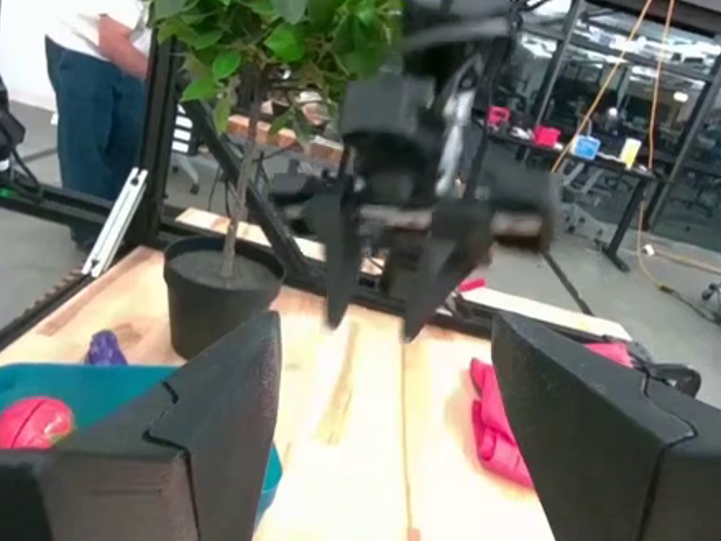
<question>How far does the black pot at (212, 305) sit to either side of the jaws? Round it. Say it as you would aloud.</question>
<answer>Left by thirteen centimetres.</answer>
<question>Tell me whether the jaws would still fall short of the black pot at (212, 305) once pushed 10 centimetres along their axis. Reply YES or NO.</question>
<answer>YES.</answer>
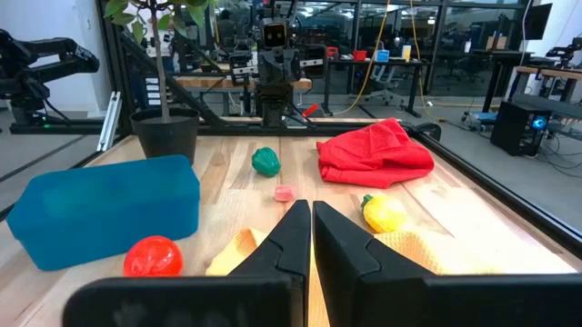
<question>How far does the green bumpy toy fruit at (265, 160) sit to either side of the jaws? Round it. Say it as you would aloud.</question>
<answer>Left by five centimetres.</answer>
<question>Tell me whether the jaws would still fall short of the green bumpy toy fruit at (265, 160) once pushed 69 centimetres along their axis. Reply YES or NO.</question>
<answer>NO.</answer>
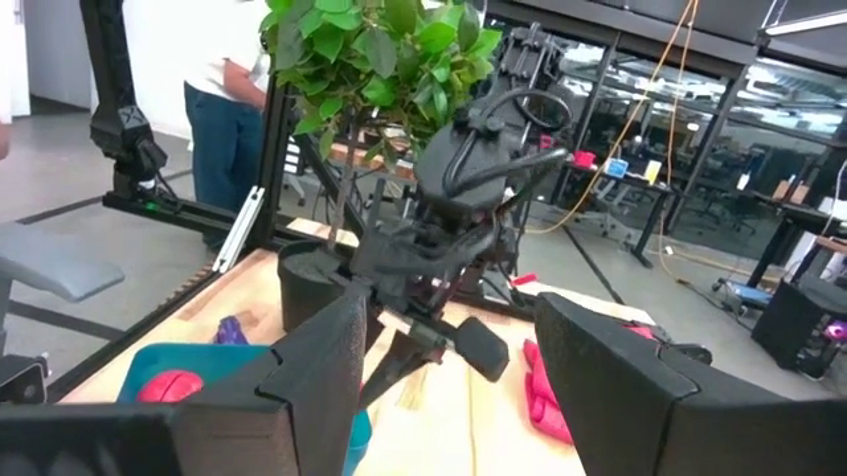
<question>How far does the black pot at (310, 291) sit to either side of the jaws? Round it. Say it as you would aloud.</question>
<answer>Left by thirteen centimetres.</answer>
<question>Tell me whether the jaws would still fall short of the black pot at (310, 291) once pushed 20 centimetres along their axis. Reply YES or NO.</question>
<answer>YES.</answer>
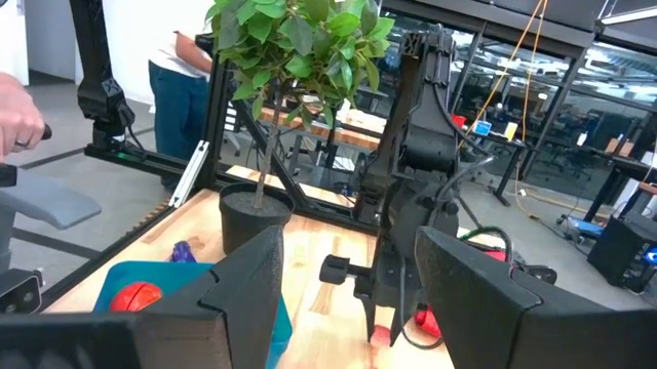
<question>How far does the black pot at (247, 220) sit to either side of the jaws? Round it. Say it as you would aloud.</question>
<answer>Left by twelve centimetres.</answer>
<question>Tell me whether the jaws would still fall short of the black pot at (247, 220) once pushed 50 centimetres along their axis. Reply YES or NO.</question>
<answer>NO.</answer>
